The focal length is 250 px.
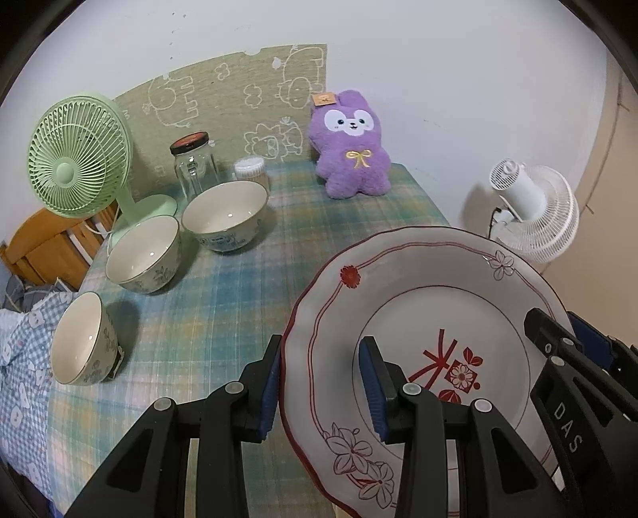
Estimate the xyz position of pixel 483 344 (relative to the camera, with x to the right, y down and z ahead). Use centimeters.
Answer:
(9.7, 4.0, 11.9)

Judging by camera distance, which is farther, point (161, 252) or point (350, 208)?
point (350, 208)

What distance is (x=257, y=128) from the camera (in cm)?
42.7

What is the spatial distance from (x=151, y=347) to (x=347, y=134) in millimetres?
433

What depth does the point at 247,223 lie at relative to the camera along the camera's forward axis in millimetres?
280

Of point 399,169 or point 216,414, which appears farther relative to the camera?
point 399,169

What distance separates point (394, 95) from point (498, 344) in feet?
1.680

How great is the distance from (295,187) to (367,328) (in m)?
0.383

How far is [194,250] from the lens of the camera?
0.347 meters

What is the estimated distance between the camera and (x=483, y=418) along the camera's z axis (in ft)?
0.182

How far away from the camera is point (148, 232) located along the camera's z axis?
0.297 meters

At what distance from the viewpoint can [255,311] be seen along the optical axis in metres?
0.277

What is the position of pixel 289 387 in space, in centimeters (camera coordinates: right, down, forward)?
(-1.3, 4.6, 9.4)

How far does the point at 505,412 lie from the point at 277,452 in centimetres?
18.7

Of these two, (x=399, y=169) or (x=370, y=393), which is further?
(x=399, y=169)

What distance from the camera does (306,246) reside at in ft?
1.126

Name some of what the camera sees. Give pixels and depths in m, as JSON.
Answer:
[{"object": "table", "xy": [239, 319], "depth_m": 0.270}, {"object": "plate", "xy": [419, 319], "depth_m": 0.134}]

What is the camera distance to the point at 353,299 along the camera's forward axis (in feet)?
0.428
